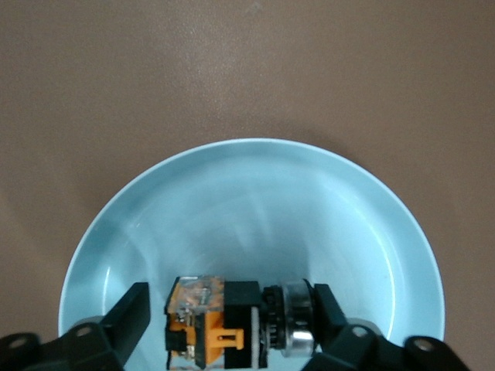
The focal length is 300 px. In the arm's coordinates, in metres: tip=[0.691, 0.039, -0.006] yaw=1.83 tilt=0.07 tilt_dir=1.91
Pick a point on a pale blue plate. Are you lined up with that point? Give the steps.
Pale blue plate: pixel (247, 201)
Spot straight below the gripper: (231, 302)
Gap right in the image ~ 0.010 m
Gap up in the image ~ 0.055 m
Image right, in the arm's axes = (cos(yaw), sin(yaw)) = (cos(1.83), sin(1.83)) = (-0.256, 0.967)
Image up, in the arm's axes = (-sin(yaw), cos(yaw)) = (-0.967, -0.256)
Move = gap right * image right + gap up * image up = 0.010 * (-0.256, 0.967) + 0.055 * (-0.967, -0.256) = (-0.056, -0.004) m
New position = tip + move = (0.691, 0.039) + (-0.056, -0.004) = (0.635, 0.035) m
Distance to move = sqrt((-0.056)**2 + (-0.004)**2) = 0.056 m
Lined up (within 0.02 m)? 0.056 >= 0.02, so no
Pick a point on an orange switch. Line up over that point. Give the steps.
Orange switch: pixel (224, 325)
Spot straight below the gripper: (231, 302)
Gap right in the image ~ -0.003 m
Gap up in the image ~ 0.005 m (as if seen from straight overhead; perspective puts the point's pixel below the landing spot)
Image right, in the arm's axes = (cos(yaw), sin(yaw)) = (cos(1.83), sin(1.83)) = (-0.256, 0.967)
Image up, in the arm's axes = (-sin(yaw), cos(yaw)) = (-0.967, -0.256)
Move = gap right * image right + gap up * image up = -0.003 * (-0.256, 0.967) + 0.005 * (-0.967, -0.256) = (-0.004, -0.004) m
New position = tip + move = (0.691, 0.039) + (-0.004, -0.004) = (0.687, 0.035) m
Distance to move = sqrt((-0.004)**2 + (-0.004)**2) = 0.006 m
Lined up already (within 0.02 m)? 0.006 < 0.02, so yes
